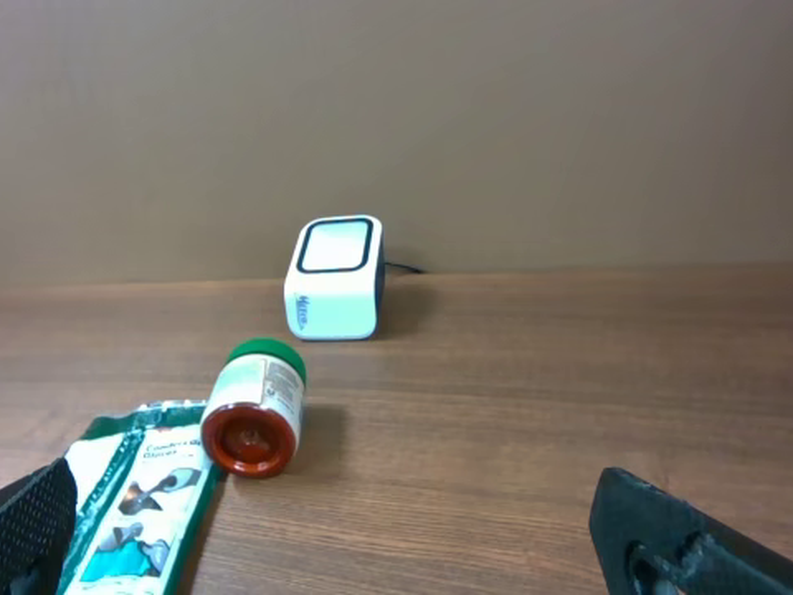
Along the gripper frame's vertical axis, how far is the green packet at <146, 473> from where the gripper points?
18.8 cm down.

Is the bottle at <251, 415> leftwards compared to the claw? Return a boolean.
True

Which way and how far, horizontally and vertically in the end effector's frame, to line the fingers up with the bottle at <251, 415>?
5.3 cm left; 13.8 cm down.

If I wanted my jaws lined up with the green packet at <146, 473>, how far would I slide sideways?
12.8 cm left.

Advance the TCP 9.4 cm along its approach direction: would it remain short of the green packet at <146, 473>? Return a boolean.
True

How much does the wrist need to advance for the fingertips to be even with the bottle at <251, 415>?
20.4 cm.

